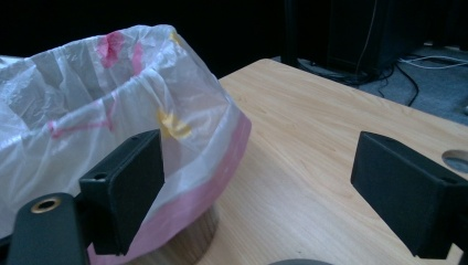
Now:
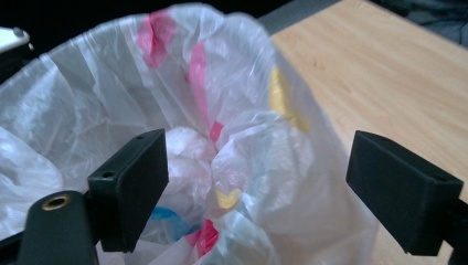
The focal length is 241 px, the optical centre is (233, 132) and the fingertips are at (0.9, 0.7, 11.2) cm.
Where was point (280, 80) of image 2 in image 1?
[174, 36]
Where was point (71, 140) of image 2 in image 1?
[39, 115]
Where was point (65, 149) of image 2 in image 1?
[34, 120]
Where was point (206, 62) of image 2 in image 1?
[142, 51]
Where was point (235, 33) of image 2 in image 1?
[157, 32]
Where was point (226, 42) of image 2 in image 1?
[153, 38]
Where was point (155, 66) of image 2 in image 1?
[109, 66]
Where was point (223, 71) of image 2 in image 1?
[152, 52]
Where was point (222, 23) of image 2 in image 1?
[150, 29]
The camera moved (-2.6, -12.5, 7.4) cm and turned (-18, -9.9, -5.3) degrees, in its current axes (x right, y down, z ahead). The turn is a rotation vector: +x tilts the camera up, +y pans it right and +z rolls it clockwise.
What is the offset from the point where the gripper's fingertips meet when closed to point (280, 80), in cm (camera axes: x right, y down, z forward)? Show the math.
In image 1: (174, 36)
Lens distortion: small
With the camera's turn undone = (174, 36) rotated by (18, 9.9, 5.3) degrees = (224, -68)
Shift in y = -68 - 80 = -148 px
Pixels from centre = -68 - 132 = -200 px
Depth = (focal length · move down - pixels from centre · move ahead) / shift = (241 · (-12.5) - (-200) · 7.4) / (-148) = (-3012.5 - (-1480)) / (-148) = -1532.5 / (-148) = 10.4 cm
Right of the camera = (x - centre x) · depth / focal length = (280 - 233) · 10.4 / 241 = 2.0 cm
Down from the camera = (y - centre y) · depth / focal length = (80 - 132) · 10.4 / 241 = -2.2 cm
Offset = (right, down, depth) - fingertips = (2.0, -2.2, 10.4) - (0.9, 0.7, 11.2) = (1.1, -2.9, -0.8) cm
If I closed now, would that point be between the fingertips? no
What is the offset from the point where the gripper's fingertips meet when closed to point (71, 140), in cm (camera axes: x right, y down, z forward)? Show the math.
In image 1: (39, 115)
Lens distortion: small
With the camera's turn undone = (39, 115) rotated by (18, 9.9, 5.3) degrees = (93, 25)
Shift in y = 25 - 140 = -115 px
Pixels from centre = 25 - 132 = -107 px
Depth = (focal length · move down - pixels from centre · move ahead) / shift = (241 · (-12.5) - (-107) · 7.4) / (-115) = (-3012.5 - (-791.8)) / (-115) = -2220.7 / (-115) = 19.3 cm
Right of the camera = (x - centre x) · depth / focal length = (71 - 233) · 19.3 / 241 = -13.0 cm
Down from the camera = (y - centre y) · depth / focal length = (140 - 132) · 19.3 / 241 = 0.6 cm
Offset = (right, down, depth) - fingertips = (-13.0, 0.6, 19.3) - (0.9, 0.7, 11.2) = (-13.9, -0.1, 8.1) cm
If I closed now, would that point be between the fingertips? no
